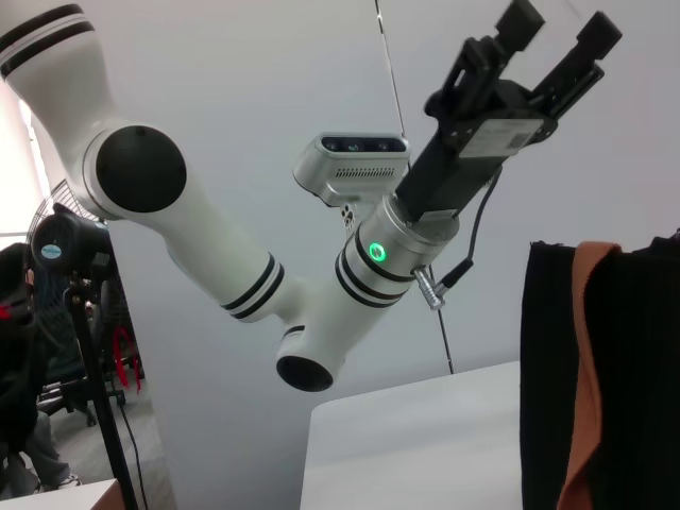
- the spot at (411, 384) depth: 83.3cm.
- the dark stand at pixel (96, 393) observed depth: 157.0cm.
